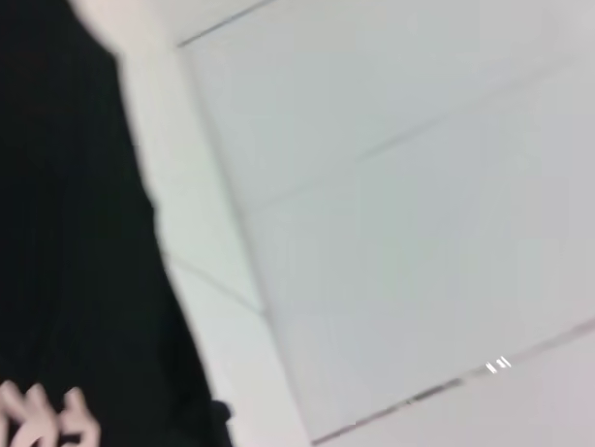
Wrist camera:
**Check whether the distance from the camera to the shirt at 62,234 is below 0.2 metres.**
No

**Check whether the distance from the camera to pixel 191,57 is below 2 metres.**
Yes

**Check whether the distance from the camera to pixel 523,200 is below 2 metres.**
Yes

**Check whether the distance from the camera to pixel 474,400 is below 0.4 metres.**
No

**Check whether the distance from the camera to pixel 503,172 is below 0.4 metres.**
No

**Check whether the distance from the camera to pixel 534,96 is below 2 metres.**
Yes

